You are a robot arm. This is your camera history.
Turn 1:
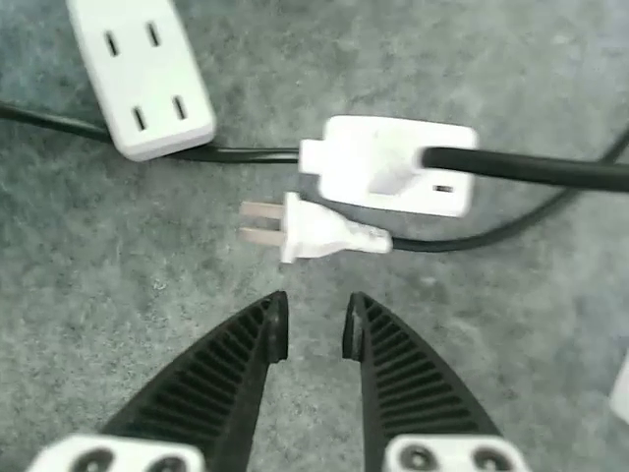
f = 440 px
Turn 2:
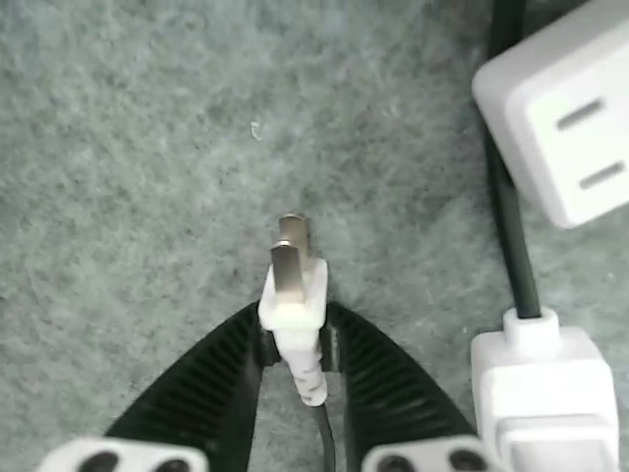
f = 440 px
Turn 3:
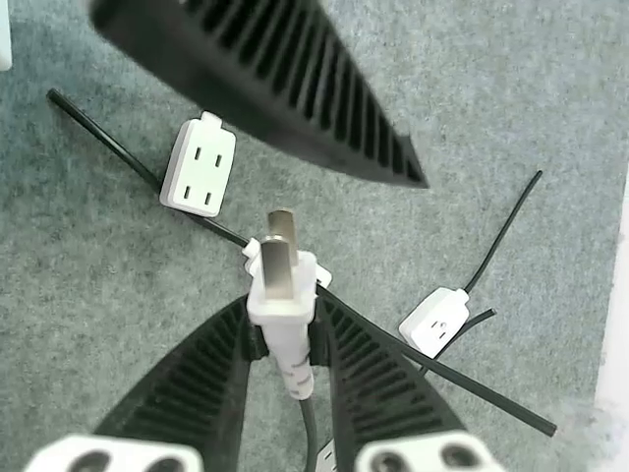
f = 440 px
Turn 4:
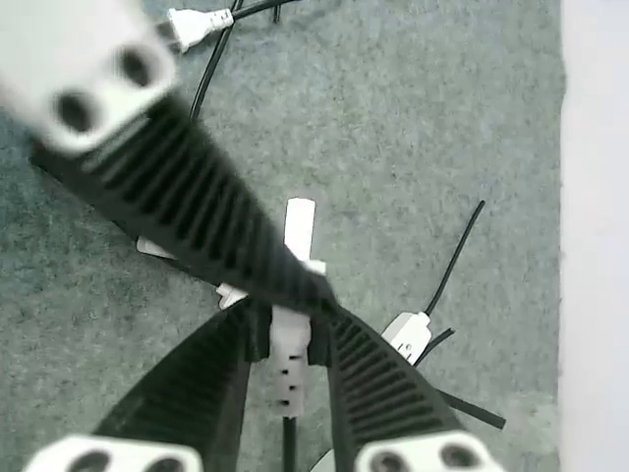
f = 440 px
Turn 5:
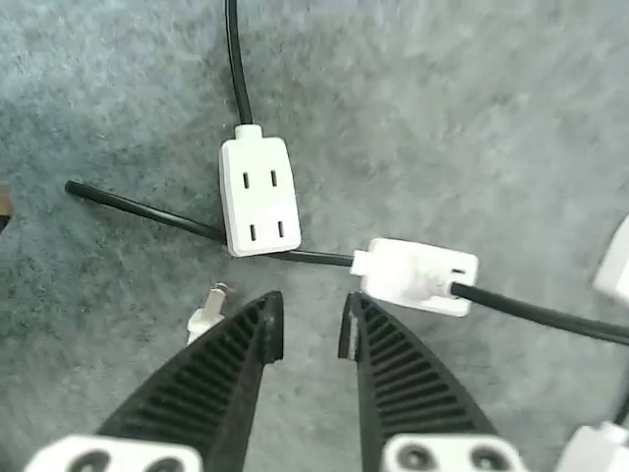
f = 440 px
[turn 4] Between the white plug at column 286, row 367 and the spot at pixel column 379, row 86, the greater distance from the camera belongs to the spot at pixel column 379, row 86.
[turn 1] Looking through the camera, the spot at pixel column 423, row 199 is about 14 centimeters away.
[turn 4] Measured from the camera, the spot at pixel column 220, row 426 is 8 centimeters away.
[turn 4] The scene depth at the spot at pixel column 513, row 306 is 44 centimeters.
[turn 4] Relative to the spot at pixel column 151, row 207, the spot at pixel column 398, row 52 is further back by 30 centimeters.
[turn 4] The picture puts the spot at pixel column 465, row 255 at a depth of 41 centimeters.
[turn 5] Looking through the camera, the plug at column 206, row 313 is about 19 centimeters away.
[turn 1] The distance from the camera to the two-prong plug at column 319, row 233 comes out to 15 centimeters.
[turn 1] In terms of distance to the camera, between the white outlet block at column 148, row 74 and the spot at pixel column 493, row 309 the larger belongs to the spot at pixel column 493, row 309.
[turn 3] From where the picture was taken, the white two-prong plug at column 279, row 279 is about 11 centimeters away.
